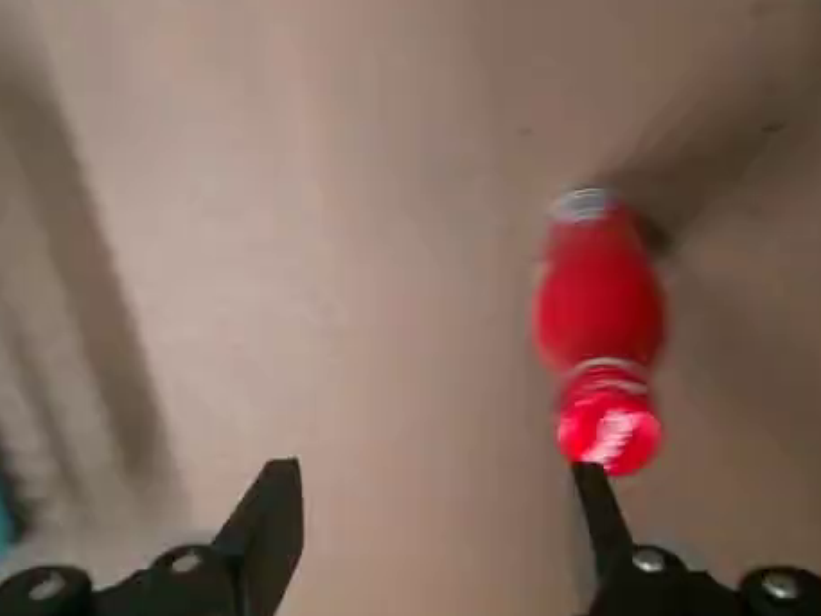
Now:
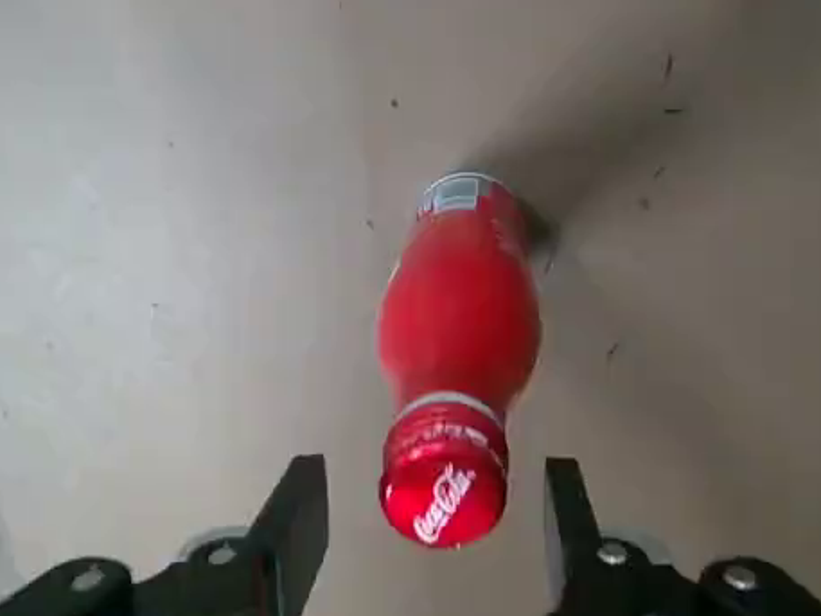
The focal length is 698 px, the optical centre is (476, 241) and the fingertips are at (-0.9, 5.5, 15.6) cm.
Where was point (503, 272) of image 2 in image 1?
[635, 264]
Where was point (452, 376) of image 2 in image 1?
[603, 347]
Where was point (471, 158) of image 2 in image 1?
[595, 176]
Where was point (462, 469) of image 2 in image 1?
[622, 413]
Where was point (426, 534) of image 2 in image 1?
[599, 462]
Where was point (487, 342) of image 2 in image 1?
[631, 324]
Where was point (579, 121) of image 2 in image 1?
[690, 142]
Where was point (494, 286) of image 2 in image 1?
[628, 276]
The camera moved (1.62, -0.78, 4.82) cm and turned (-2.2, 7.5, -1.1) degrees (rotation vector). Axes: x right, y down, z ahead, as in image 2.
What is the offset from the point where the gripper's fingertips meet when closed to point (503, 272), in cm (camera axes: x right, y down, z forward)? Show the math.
Same point in image 1: (635, 264)
Lens distortion: small
With the camera's turn undone = (635, 264) rotated by (2.2, -7.5, 1.1) degrees = (541, 239)
Shift in x = 541 - 503 = 38 px
Pixels from centre = 541 - 476 = 65 px
Depth = (focal length * move right - pixels from centre * move ahead) / shift = (698 * 1.62 - 65 * 4.82) / 38 = (1130.76 - 313.3) / 38 = 817.46 / 38 = 21.5 cm
Right of the camera = (x - centre x) * depth / focal length = (503 - 476) * 21.5 / 698 = 0.8 cm
Down from the camera = (y - centre y) * depth / focal length = (272 - 241) * 21.5 / 698 = 1.0 cm
From the fingertips = (right, down, depth) - fingertips = (0.8, 1.0, 21.5) - (-0.9, 5.5, 15.6) = (1.7, -4.5, 5.9) cm
Is that point where the fingertips would close? no
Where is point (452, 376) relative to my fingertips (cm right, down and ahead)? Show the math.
Same point in image 1: (603, 347)
Lens distortion: small
With the camera's turn undone = (603, 347) rotated by (2.2, -7.5, 1.1) degrees = (508, 320)
Shift in x = 508 - 452 = 56 px
Pixels from centre = 508 - 476 = 32 px
Depth = (focal length * move right - pixels from centre * move ahead) / shift = (698 * 1.62 - 32 * 4.82) / 56 = (1130.76 - 154.24) / 56 = 976.52 / 56 = 17.4 cm
Right of the camera = (x - centre x) * depth / focal length = (452 - 476) * 17.4 / 698 = -0.6 cm
Down from the camera = (y - centre y) * depth / focal length = (376 - 241) * 17.4 / 698 = 3.4 cm
From the fingertips = (right, down, depth) - fingertips = (-0.6, 3.4, 17.4) - (-0.9, 5.5, 15.6) = (0.3, -2.1, 1.8) cm
Is that point where the fingertips would close? no
